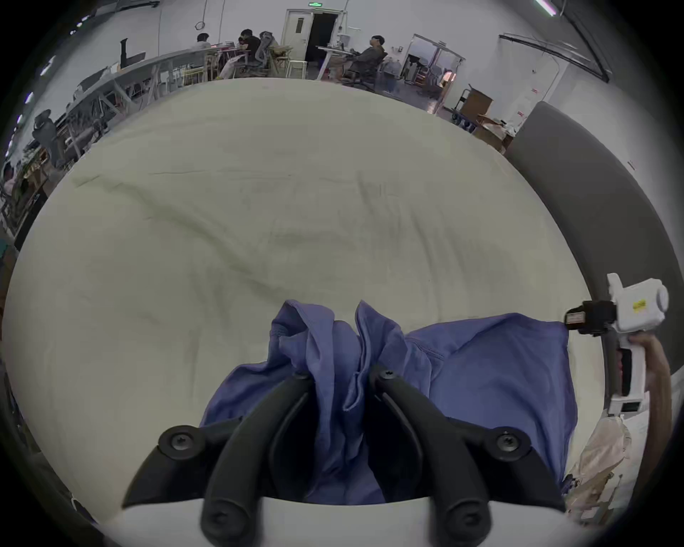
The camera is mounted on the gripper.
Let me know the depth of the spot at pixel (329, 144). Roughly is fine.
32 cm.
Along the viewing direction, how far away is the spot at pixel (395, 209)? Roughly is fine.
Approximately 27 cm.
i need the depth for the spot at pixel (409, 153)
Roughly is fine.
Somewhere near 38 cm.
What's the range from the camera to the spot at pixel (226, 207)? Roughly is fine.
The depth is 21 cm.
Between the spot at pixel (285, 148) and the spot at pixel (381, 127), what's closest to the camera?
The nearer one is the spot at pixel (285, 148).
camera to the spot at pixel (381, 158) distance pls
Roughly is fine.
34 cm or so.
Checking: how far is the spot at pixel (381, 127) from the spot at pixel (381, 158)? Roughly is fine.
About 20 cm apart.
